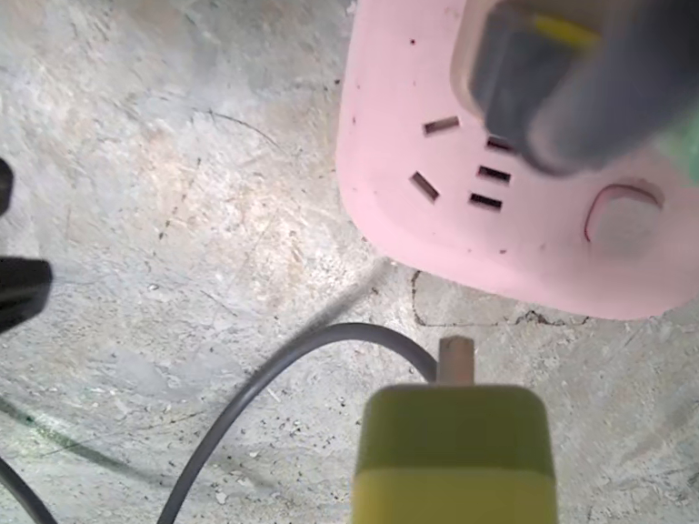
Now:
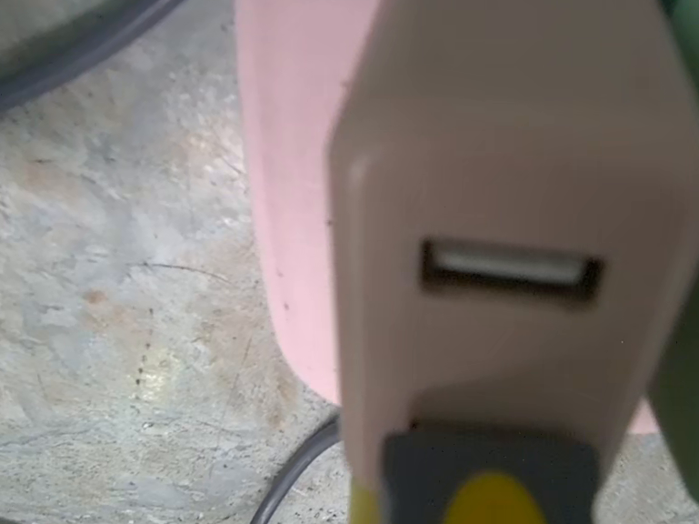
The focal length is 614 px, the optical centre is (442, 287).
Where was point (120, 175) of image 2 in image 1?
[218, 21]
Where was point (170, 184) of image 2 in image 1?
[257, 39]
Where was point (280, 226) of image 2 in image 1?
[373, 39]
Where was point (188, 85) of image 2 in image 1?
out of view
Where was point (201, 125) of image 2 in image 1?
out of view
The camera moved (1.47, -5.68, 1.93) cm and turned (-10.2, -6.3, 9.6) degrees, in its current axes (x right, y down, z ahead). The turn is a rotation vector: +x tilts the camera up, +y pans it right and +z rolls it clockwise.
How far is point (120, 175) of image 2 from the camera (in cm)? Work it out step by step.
In image 1: (218, 21)
Lens distortion: small, but non-square pixels can throw off triangulation
Estimated depth: about 12.4 cm
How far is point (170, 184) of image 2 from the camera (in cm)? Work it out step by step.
In image 1: (257, 39)
Lens distortion: small, but non-square pixels can throw off triangulation
Estimated depth: about 12.5 cm
